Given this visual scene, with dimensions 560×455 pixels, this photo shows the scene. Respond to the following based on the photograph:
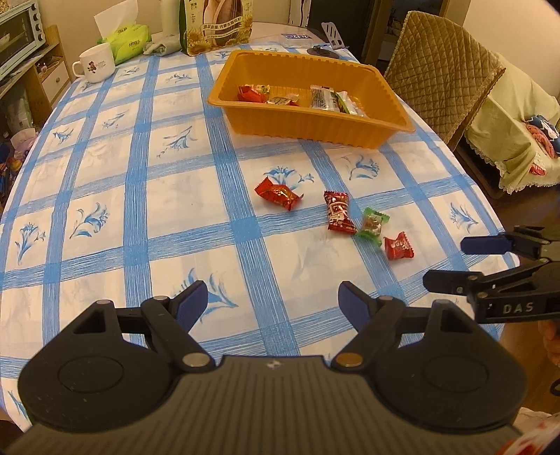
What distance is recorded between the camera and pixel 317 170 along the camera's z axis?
0.33 meters

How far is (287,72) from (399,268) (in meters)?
0.38

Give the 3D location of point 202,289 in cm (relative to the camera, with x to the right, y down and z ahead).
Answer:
(-3.7, 3.6, 13.0)

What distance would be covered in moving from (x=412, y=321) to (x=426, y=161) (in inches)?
14.55

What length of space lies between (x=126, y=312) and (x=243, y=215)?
0.20m

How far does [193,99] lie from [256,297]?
0.35 metres

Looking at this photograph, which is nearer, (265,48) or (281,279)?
(281,279)

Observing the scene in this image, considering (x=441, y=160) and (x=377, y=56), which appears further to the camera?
(x=377, y=56)

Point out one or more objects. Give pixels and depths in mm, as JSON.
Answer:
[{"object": "blue-and-white checked tablecloth", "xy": [104, 195], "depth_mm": 280}, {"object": "green tissue pack", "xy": [129, 40], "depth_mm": 496}, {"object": "white mug", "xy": [96, 63], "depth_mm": 415}, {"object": "orange plastic tray", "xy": [304, 124], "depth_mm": 325}]

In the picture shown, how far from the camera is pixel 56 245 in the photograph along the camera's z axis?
23.5 centimetres

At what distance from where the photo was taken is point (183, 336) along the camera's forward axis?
7.0 cm

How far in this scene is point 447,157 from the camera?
0.38 metres

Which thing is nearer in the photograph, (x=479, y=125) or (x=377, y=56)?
(x=479, y=125)

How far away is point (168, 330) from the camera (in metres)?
0.07

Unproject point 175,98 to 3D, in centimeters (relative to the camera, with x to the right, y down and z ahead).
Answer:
(-17.5, -22.1, 40.9)

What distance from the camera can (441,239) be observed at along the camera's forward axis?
28.2 cm

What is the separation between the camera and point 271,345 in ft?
0.68

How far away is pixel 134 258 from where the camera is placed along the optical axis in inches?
9.45
